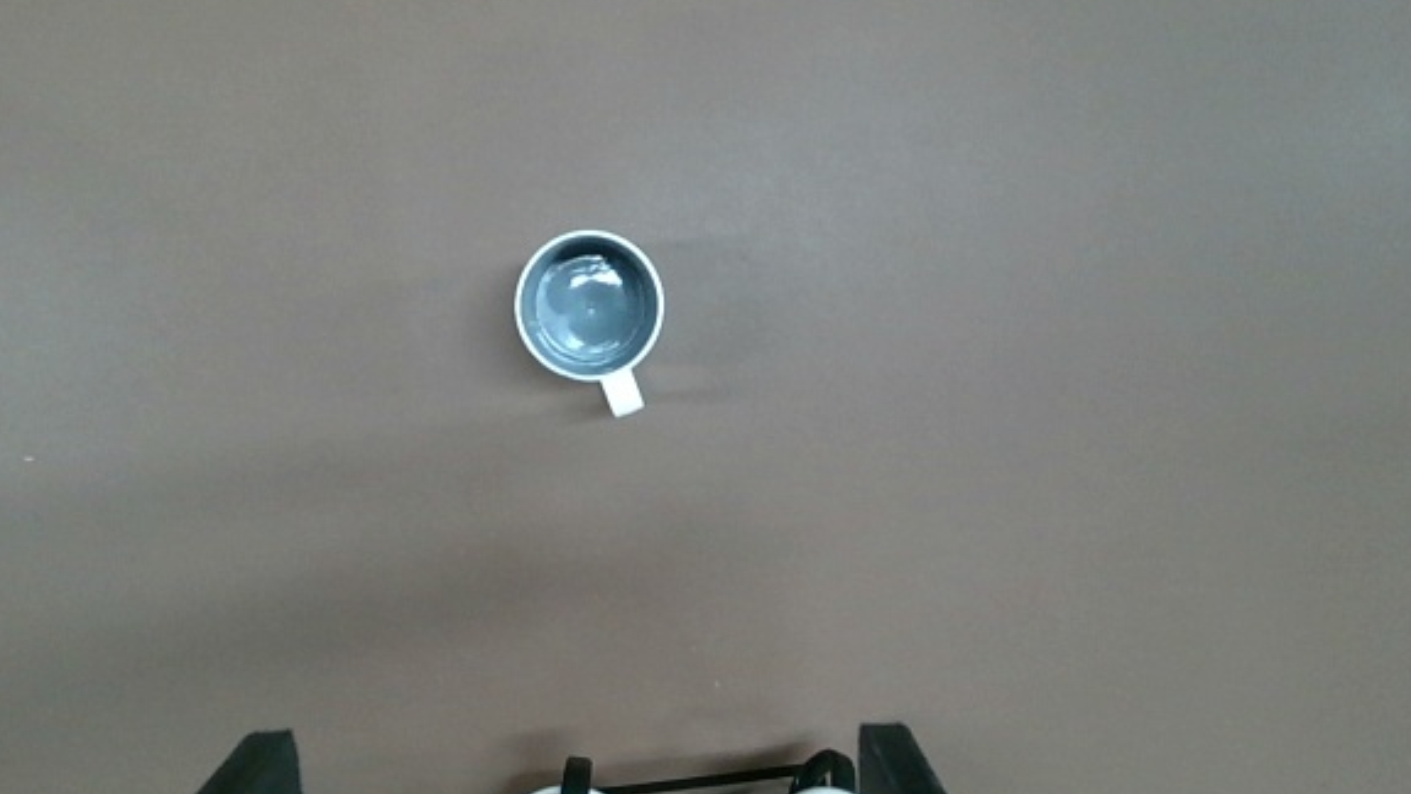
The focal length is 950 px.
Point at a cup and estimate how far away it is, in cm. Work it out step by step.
Pixel: (591, 295)
Edges: (516, 302), (657, 334)
Size in the image = √((657 - 516)² + (334 - 302)²) = 145 px
Physical size ≈ 8.8 cm
Depth = focal length · physical size / size in the image = 950 · 8.8 / 145 = 57.7 cm
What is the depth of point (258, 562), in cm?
63.3
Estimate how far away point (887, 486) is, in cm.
64.1
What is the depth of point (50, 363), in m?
0.61
